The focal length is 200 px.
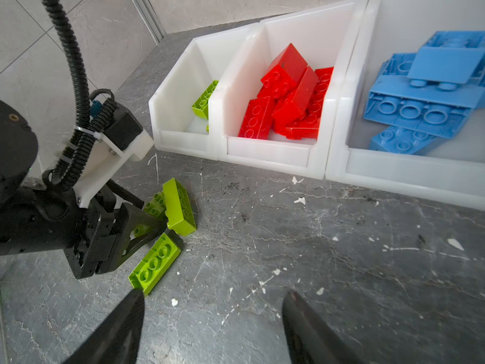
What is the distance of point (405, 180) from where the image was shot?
0.567 feet

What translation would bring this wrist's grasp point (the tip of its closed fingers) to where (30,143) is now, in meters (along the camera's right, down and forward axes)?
(-0.110, -0.071, 0.009)

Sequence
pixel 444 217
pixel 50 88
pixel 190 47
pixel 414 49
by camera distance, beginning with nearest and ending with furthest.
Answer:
pixel 444 217 → pixel 414 49 → pixel 190 47 → pixel 50 88

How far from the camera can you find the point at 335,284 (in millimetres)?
183

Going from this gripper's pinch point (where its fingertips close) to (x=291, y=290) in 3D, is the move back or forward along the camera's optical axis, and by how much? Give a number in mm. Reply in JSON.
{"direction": "forward", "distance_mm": 95}

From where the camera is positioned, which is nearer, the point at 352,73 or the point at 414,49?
the point at 352,73

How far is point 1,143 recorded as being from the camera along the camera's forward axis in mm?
91

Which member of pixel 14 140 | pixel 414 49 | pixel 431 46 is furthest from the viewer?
pixel 414 49

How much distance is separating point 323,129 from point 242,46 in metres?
0.16

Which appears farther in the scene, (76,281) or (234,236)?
(76,281)

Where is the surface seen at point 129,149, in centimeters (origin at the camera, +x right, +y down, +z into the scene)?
(-10.7, -2.9, 17.8)

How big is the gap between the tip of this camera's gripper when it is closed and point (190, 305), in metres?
0.14

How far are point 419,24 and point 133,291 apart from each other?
0.32 metres

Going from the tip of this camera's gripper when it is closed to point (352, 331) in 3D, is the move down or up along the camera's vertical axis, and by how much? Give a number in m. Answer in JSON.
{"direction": "down", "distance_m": 0.054}

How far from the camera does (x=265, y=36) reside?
0.28 meters

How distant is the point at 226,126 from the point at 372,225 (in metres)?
0.17

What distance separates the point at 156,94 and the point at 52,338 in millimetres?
334

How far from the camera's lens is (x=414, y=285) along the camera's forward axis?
0.561 feet

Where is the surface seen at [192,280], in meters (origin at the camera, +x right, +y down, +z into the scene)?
(-0.057, 0.101, 0.216)

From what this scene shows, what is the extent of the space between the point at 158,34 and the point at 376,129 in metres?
0.75

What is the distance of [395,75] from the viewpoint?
0.21 metres

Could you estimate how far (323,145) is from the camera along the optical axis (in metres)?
0.19

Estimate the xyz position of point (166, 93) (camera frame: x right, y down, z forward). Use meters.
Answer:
(-0.118, -0.126, 0.295)

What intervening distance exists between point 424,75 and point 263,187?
0.15 metres

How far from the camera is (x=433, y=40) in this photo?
17.7cm

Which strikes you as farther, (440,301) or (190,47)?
(190,47)

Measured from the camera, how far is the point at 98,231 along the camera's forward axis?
0.531 feet
